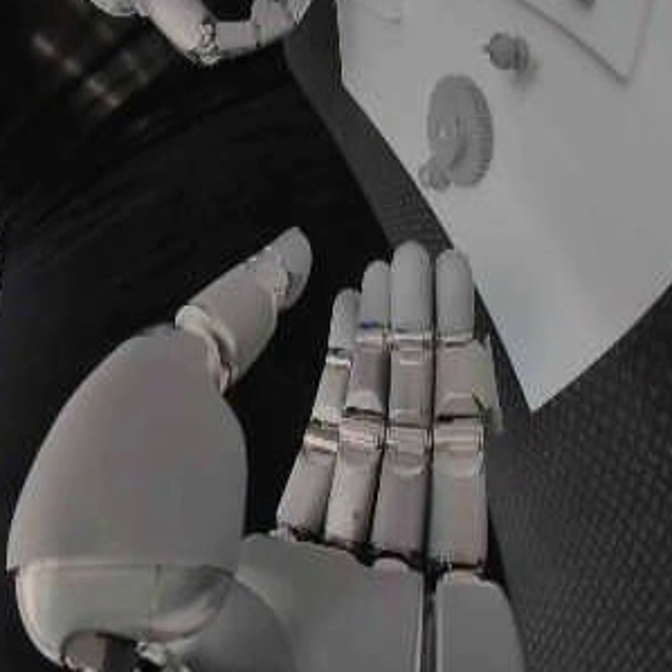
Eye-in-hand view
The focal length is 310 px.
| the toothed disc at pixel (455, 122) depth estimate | 17.8 centimetres |
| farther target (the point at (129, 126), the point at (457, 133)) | The point at (129, 126) |
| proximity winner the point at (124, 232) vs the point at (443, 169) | The point at (443, 169) |
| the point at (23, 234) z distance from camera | 115.2 centimetres |
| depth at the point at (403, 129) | 27.7 centimetres |
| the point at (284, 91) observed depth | 158.9 centimetres |
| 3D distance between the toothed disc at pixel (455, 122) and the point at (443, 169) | 3.4 centimetres |
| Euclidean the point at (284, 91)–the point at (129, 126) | 89.8 centimetres |
